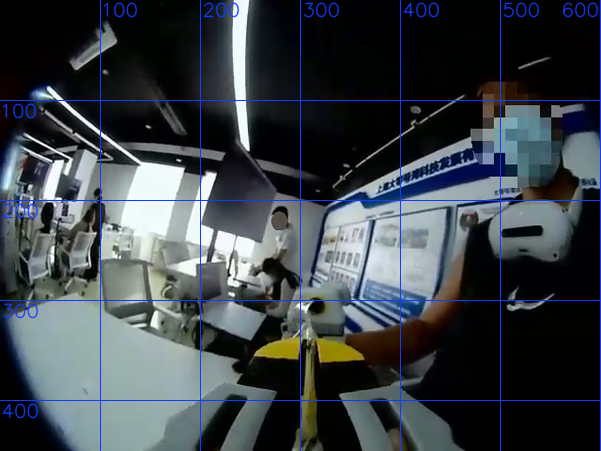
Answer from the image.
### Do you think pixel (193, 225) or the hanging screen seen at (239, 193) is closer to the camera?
the hanging screen seen at (239, 193)

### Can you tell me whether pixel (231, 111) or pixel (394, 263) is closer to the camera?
pixel (394, 263)

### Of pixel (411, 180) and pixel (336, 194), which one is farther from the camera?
pixel (336, 194)

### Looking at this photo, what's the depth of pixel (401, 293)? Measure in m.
approximately 1.66 m

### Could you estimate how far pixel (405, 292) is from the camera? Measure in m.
approximately 1.61 m

